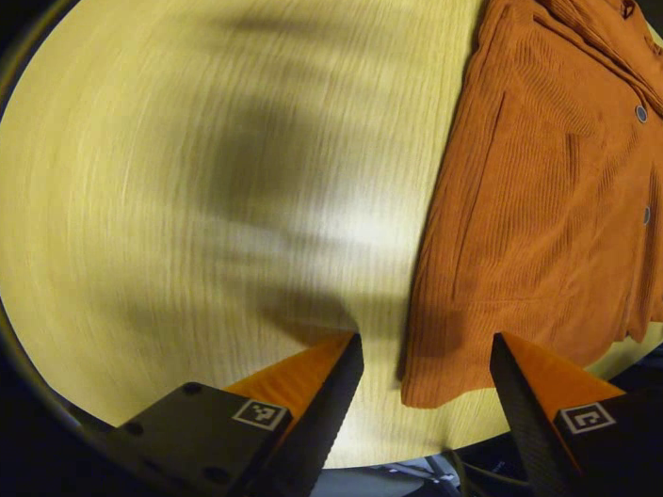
How much farther from the viewer is the orange ribbed garment at (x=560, y=185) than the wooden table at (x=213, y=158)?
[1] 2.6 centimetres
[2] 4.8 centimetres
1
how far away is pixel (x=302, y=44) from the camera in this shot
[1] 21.5 centimetres
[2] 6.2 centimetres
[3] 11.6 centimetres
3
what's the gap in depth from pixel (x=253, y=389) to pixel (x=201, y=328)
[1] 3.0 centimetres
[2] 4.2 centimetres
[3] 8.6 centimetres
[4] 6.0 centimetres
2
What depth would a depth sensor at the camera report for pixel (x=532, y=403)?
[1] 1.4 centimetres
[2] 6.9 centimetres
[3] 2.4 centimetres
[4] 4.1 centimetres
2
How far into the scene is pixel (x=557, y=104), counting from the camera?
[1] 14.0 centimetres
[2] 22.3 centimetres
1
